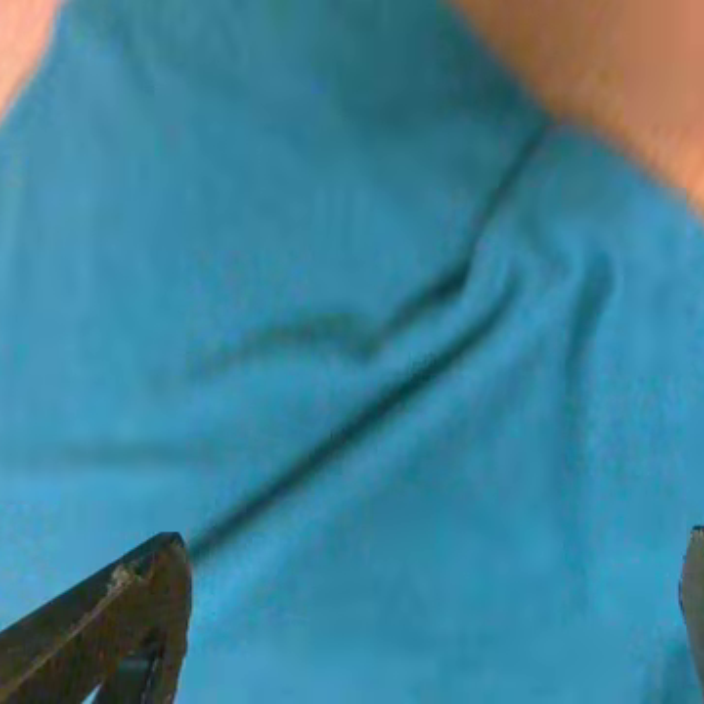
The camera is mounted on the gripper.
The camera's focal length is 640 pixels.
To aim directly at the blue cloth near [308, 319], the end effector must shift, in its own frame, down.
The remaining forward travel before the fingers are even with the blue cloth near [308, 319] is 8.0 inches.
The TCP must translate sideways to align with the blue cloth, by 2.3 inches left.
